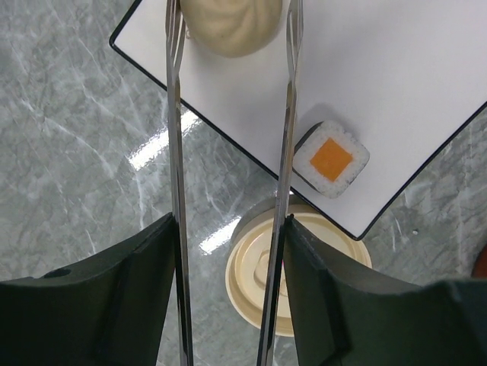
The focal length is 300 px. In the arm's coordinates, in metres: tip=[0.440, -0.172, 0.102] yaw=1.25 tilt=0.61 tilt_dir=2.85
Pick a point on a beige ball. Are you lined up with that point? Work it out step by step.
Beige ball: at (230, 23)
Going straight down, the gripper lands at: (238, 177)
Gap right in the image ≈ -0.002 m
Gap up in the image ≈ 0.098 m
Image right, in the arm's axes = (cos(yaw), sin(yaw)) = (cos(1.25), sin(1.25)) = (0.315, 0.949)
Image up, in the arm's axes = (-sin(yaw), cos(yaw)) = (-0.949, 0.315)
Move = gap right × image right + gap up × image up = -0.002 × (0.315, 0.949) + 0.098 × (-0.949, 0.315) = (-0.094, 0.029) m
Goal = tip + move = (0.440, -0.172) + (-0.094, 0.029) = (0.346, -0.143) m
Length of the move = √((-0.094)² + 0.029²) = 0.098 m
Lined up (within 0.02 m)? 0.098 ≥ 0.02, so no
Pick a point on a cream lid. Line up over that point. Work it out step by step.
Cream lid: at (329, 233)
Going straight down, the gripper lands at: (238, 177)
Gap right in the image ≈ 0.072 m
Gap up in the image ≈ -0.042 m
Image right, in the arm's axes = (cos(yaw), sin(yaw)) = (cos(1.25), sin(1.25)) = (0.315, 0.949)
Image up, in the arm's axes = (-sin(yaw), cos(yaw)) = (-0.949, 0.315)
Move = gap right × image right + gap up × image up = 0.072 × (0.315, 0.949) + (-0.042) × (-0.949, 0.315) = (0.063, 0.055) m
Goal = tip + move = (0.440, -0.172) + (0.063, 0.055) = (0.503, -0.117) m
Length of the move = √(0.063² + 0.055²) = 0.084 m
Lined up before moving (within 0.02 m)? 0.084 ≥ 0.02, so no
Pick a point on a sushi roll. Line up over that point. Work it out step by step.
Sushi roll: at (332, 158)
Going straight down, the gripper lands at: (238, 177)
Gap right in the image ≈ 0.061 m
Gap up in the image ≈ 0.022 m
Image right, in the arm's axes = (cos(yaw), sin(yaw)) = (cos(1.25), sin(1.25)) = (0.315, 0.949)
Image up, in the arm's axes = (-sin(yaw), cos(yaw)) = (-0.949, 0.315)
Move = gap right × image right + gap up × image up = 0.061 × (0.315, 0.949) + 0.022 × (-0.949, 0.315) = (-0.002, 0.065) m
Goal = tip + move = (0.440, -0.172) + (-0.002, 0.065) = (0.438, -0.107) m
Length of the move = √((-0.002)² + 0.065²) = 0.065 m
Lined up before moving (within 0.02 m)? 0.065 ≥ 0.02, so no
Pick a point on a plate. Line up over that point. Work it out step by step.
Plate: at (412, 76)
Going straight down, the gripper lands at: (238, 177)
Gap right in the image ≈ 0.115 m
Gap up in the image ≈ 0.074 m
Image right, in the arm's axes = (cos(yaw), sin(yaw)) = (cos(1.25), sin(1.25)) = (0.315, 0.949)
Image up, in the arm's axes = (-sin(yaw), cos(yaw)) = (-0.949, 0.315)
Move = gap right × image right + gap up × image up = 0.115 × (0.315, 0.949) + 0.074 × (-0.949, 0.315) = (-0.034, 0.132) m
Goal = tip + move = (0.440, -0.172) + (-0.034, 0.132) = (0.406, -0.040) m
Length of the move = √((-0.034)² + 0.132²) = 0.136 m
Lined up before moving (within 0.02 m)? 0.136 ≥ 0.02, so no
